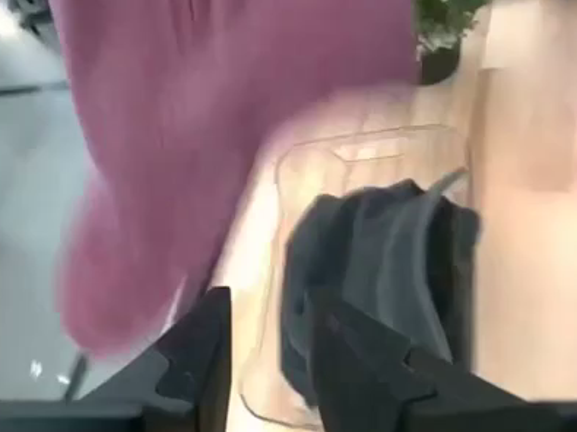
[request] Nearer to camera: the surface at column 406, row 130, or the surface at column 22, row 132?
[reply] the surface at column 406, row 130
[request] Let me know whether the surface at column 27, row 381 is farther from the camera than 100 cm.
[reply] yep
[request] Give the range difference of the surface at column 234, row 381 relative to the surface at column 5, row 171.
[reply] -205.8 cm
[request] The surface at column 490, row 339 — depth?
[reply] 42.8 cm
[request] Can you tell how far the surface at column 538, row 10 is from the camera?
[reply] 57.3 cm
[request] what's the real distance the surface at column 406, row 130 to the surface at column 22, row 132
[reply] 279.0 cm
